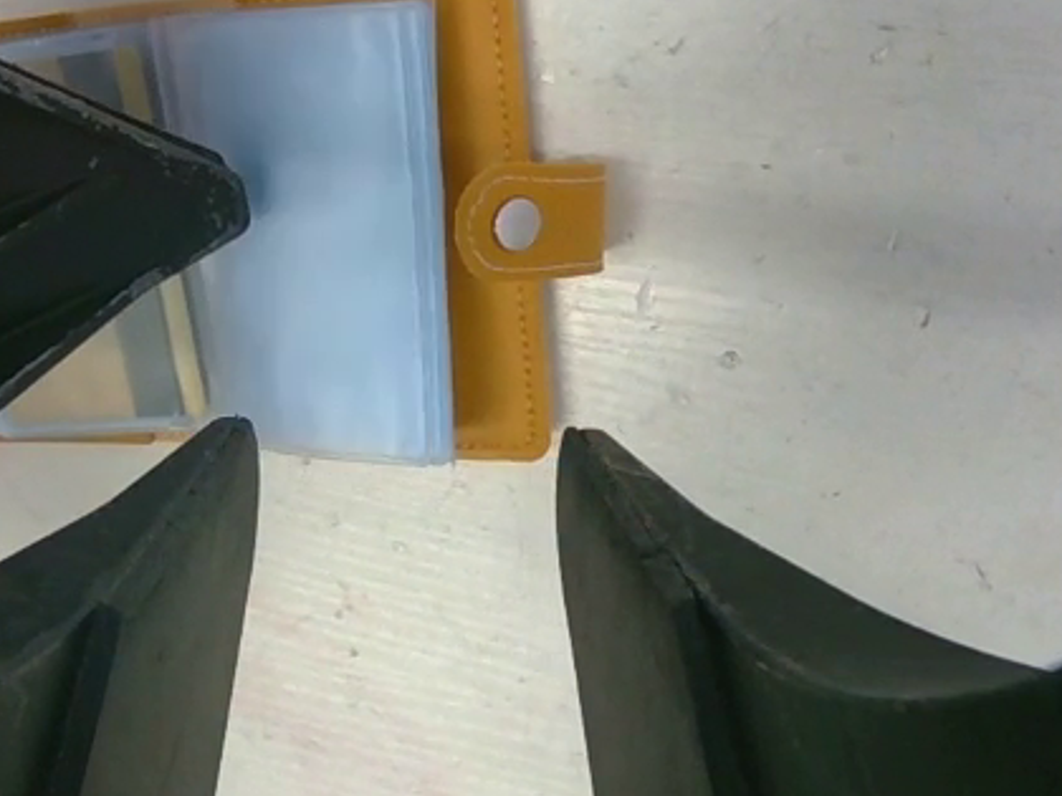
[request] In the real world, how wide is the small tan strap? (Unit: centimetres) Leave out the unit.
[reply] 2.9
